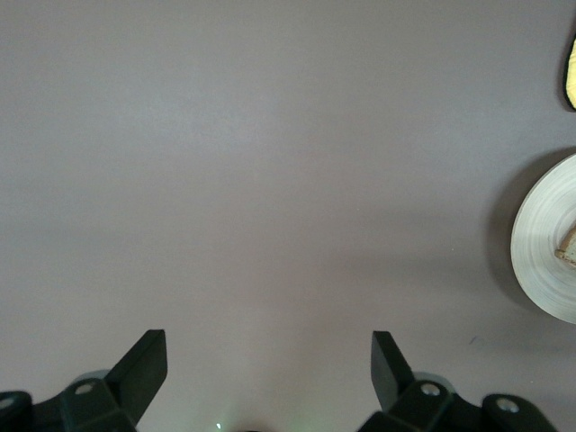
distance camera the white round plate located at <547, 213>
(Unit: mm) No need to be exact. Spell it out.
five hundred sixty-five millimetres
